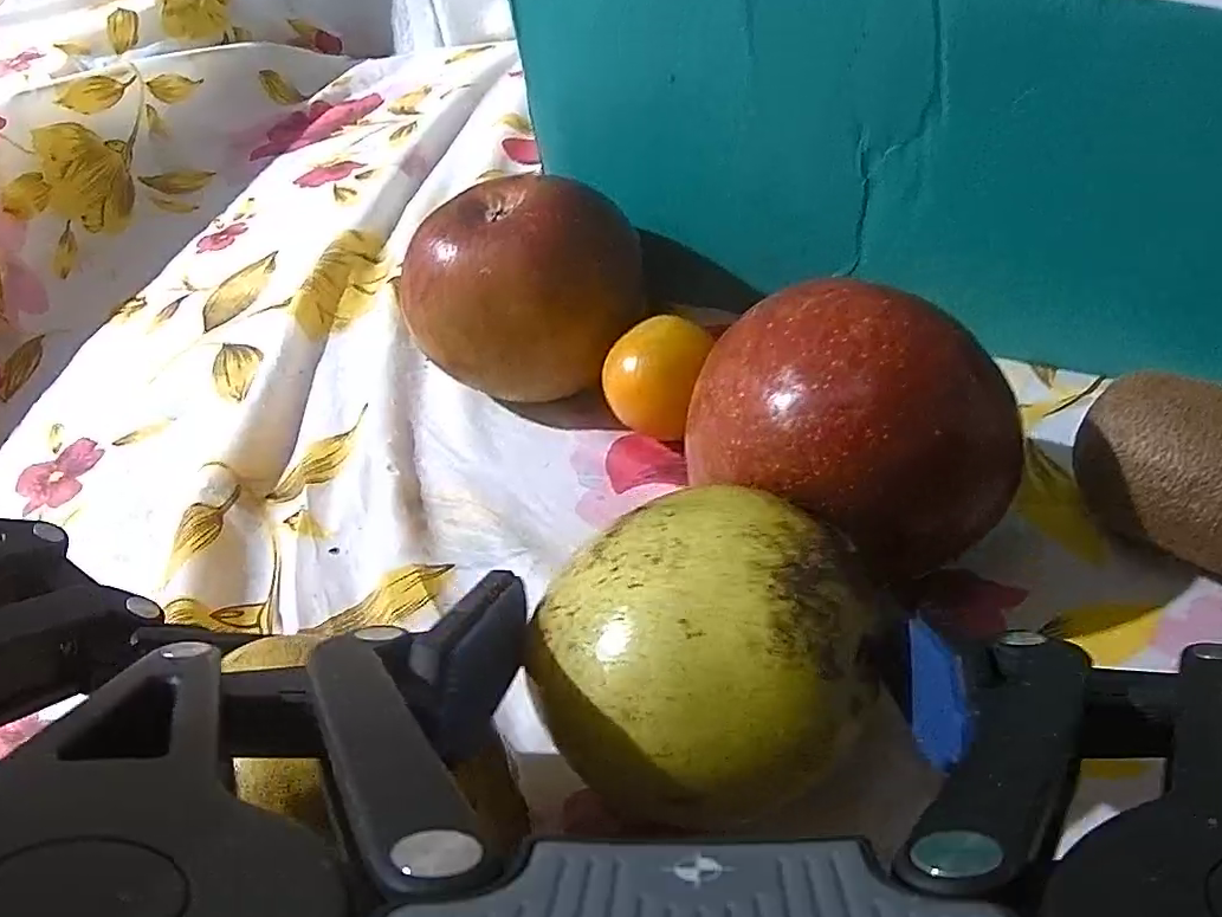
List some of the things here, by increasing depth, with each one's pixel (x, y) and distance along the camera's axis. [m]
1. reddish-brown round fruit: [868, 408], 0.150 m
2. small orange fruit: [650, 374], 0.213 m
3. reddish-brown round fruit: [519, 288], 0.214 m

